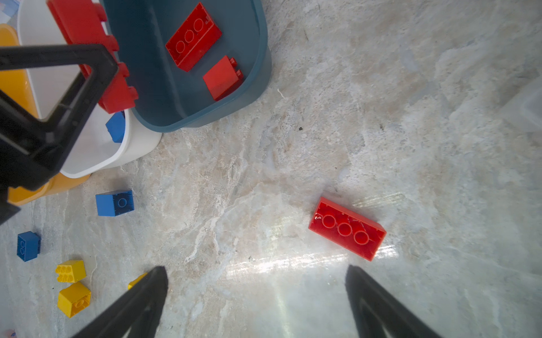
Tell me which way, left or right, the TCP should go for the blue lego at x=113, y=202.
left
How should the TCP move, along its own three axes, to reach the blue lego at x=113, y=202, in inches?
left: 8.3, down: 3.2, forward: 6.8
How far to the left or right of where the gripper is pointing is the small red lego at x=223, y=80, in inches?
left: 1.4
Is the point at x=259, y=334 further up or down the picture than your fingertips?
down
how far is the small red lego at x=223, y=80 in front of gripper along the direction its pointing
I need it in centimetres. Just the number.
17.8
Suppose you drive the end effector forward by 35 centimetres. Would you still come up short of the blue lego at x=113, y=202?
no
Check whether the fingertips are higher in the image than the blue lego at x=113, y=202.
no
